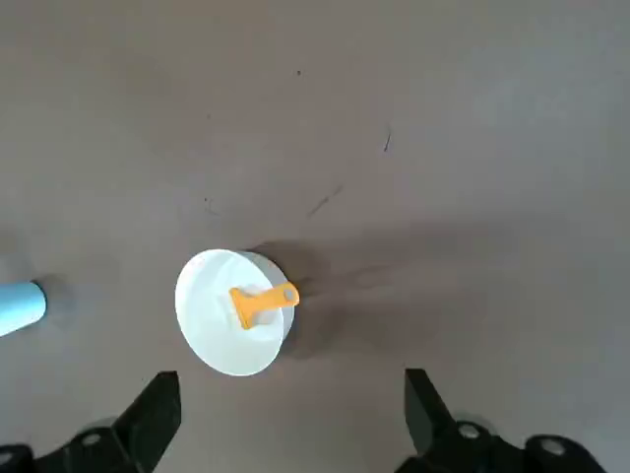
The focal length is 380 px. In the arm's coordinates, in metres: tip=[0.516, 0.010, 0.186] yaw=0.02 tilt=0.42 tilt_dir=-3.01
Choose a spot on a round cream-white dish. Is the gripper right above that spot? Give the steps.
Round cream-white dish: pixel (234, 326)
Going straight down, the gripper lands at: (395, 269)
Gap right in the picture: about -0.160 m
Gap up in the picture: about -0.073 m
Picture right, in the arm's axes = (cos(yaw), sin(yaw)) = (cos(0.02), sin(0.02)) = (1.000, 0.020)
Picture up, in the arm's axes = (-sin(yaw), cos(yaw)) = (-0.020, 1.000)
Move = gap right * picture right + gap up * picture up = -0.160 * (1.000, 0.020) + (-0.073) * (-0.020, 1.000) = (-0.159, -0.076) m
Target = tip + move = (0.516, 0.010) + (-0.159, -0.076) = (0.357, -0.066) m
Distance to move = sqrt((-0.159)^2 + (-0.076)^2) = 0.176 m
Lined up (within 0.02 m)? 0.176 >= 0.02, so no
